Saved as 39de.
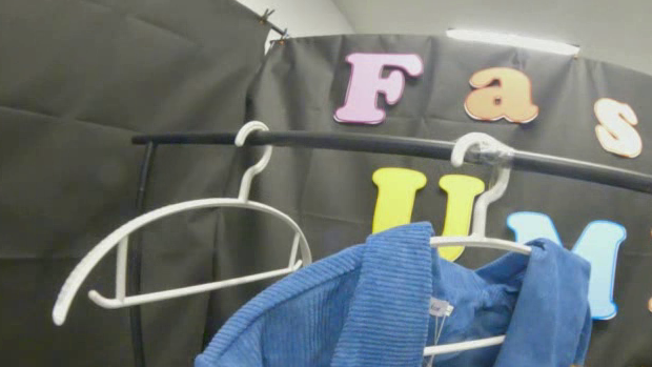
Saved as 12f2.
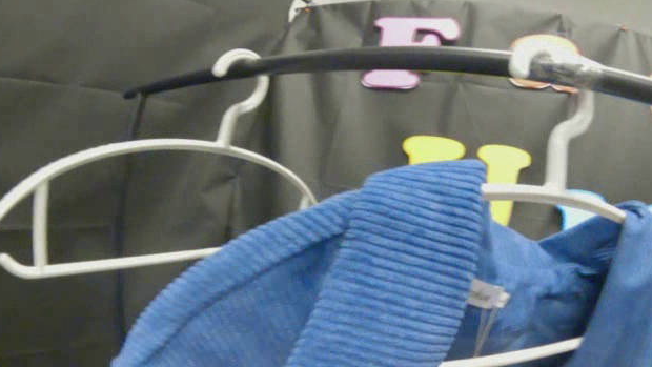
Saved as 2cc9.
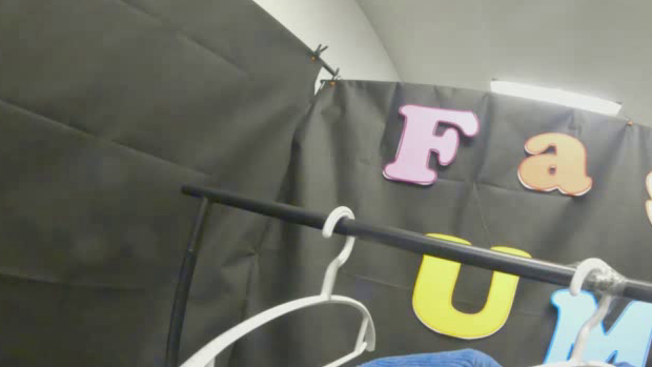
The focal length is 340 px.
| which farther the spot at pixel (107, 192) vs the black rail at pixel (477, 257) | The spot at pixel (107, 192) |
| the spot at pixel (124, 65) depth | 71.6 centimeters |
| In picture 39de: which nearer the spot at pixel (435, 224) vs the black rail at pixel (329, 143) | The black rail at pixel (329, 143) |
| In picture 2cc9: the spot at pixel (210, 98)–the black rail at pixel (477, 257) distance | 95.4 centimeters |
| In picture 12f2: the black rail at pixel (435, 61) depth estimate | 17.3 centimeters |
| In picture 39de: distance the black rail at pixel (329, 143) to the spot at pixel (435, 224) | 73.9 centimeters |
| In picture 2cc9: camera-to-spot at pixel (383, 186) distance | 111.1 centimeters |
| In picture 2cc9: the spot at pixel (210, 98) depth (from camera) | 97.5 centimeters |
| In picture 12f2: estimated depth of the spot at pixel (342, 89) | 107.1 centimeters |
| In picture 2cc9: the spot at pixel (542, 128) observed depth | 94.7 centimeters |
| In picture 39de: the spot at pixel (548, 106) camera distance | 87.9 centimeters |
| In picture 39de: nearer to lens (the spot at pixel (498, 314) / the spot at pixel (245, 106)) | The spot at pixel (498, 314) |
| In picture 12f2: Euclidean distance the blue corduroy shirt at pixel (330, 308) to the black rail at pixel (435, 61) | 15.8 centimeters |
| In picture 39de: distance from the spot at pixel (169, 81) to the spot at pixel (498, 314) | 112.7 centimeters |
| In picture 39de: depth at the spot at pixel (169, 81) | 98.2 centimeters |
